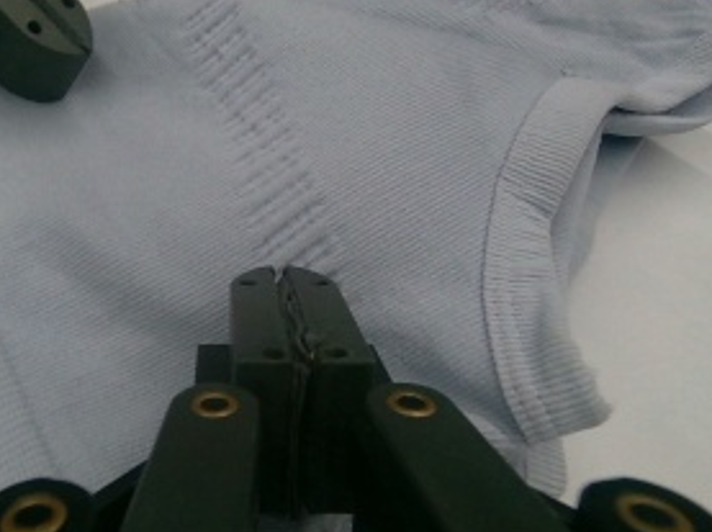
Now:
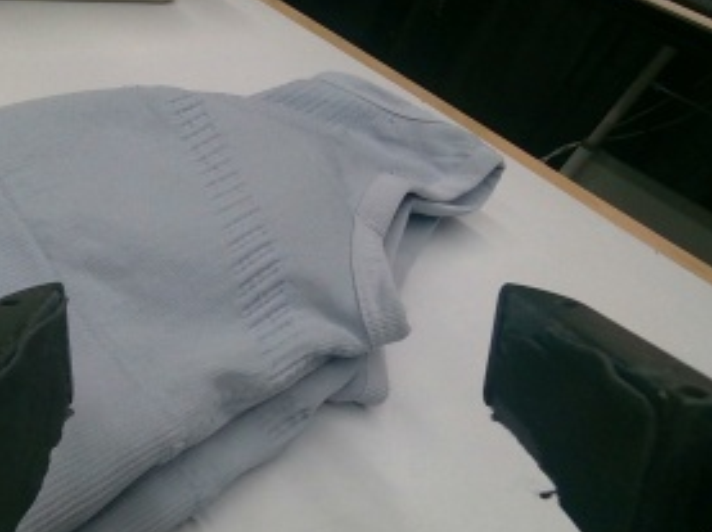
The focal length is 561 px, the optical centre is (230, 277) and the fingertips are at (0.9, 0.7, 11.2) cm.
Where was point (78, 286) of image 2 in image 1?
[22, 344]
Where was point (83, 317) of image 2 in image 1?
[26, 397]
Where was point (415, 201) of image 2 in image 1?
[611, 118]
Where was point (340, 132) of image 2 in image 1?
[477, 17]
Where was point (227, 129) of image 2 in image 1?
[275, 52]
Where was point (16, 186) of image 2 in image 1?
out of view
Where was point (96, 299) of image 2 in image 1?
[50, 367]
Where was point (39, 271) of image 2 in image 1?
out of view
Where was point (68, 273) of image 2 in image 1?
[8, 323]
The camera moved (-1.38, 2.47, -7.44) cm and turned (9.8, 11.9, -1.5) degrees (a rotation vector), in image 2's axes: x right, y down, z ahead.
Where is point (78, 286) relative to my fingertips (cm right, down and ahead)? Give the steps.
Match in image 1: (22, 344)
Lens distortion: small
Without the rotation = (22, 344) rotated by (-9.8, -11.9, 1.5) degrees = (-139, 450)
Shift in x = -139 - 78 = -217 px
Pixels from centre = -139 - 230 = -369 px
Depth = (focal length · move right - pixels from centre · move ahead) / shift = (561 · (-1.38) - (-369) · (-7.44)) / (-217) = (-774.18 - 2745.36) / (-217) = -3519.54 / (-217) = 16.2 cm
Right of the camera = (x - centre x) · depth / focal length = (78 - 230) · 16.2 / 561 = -4.4 cm
Down from the camera = (y - centre y) · depth / focal length = (286 - 277) · 16.2 / 561 = 0.3 cm
Offset = (right, down, depth) - fingertips = (-4.4, 0.3, 16.2) - (0.9, 0.7, 11.2) = (-5.3, -0.4, 5.0) cm
Would closing now pinch that exact spot? no
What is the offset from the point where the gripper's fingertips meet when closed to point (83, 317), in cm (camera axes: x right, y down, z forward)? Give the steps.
Match in image 1: (26, 397)
Lens distortion: small
Without the rotation = (26, 397) rotated by (-9.8, -11.9, 1.5) degrees = (-141, 514)
Shift in x = -141 - 83 = -224 px
Pixels from centre = -141 - 230 = -371 px
Depth = (focal length · move right - pixels from centre · move ahead) / shift = (561 · (-1.38) - (-371) · (-7.44)) / (-224) = (-774.18 - 2760.24) / (-224) = -3534.42 / (-224) = 15.8 cm
Right of the camera = (x - centre x) · depth / focal length = (83 - 230) · 15.8 / 561 = -4.1 cm
Down from the camera = (y - centre y) · depth / focal length = (317 - 277) · 15.8 / 561 = 1.1 cm
Offset = (right, down, depth) - fingertips = (-4.1, 1.1, 15.8) - (0.9, 0.7, 11.2) = (-5.0, 0.4, 4.6) cm
Would closing now pinch that exact spot? no
